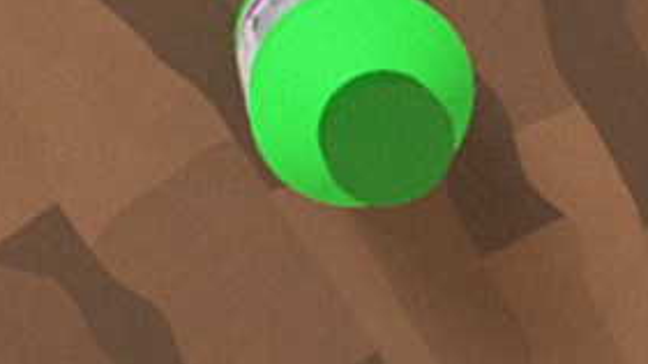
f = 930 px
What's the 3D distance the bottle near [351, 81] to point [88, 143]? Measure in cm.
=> 14.8cm
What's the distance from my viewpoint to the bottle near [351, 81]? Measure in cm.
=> 22.4cm
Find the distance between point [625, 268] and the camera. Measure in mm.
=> 385mm
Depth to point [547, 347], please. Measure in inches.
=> 15.5in
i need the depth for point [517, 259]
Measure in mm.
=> 378mm
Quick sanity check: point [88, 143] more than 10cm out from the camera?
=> yes
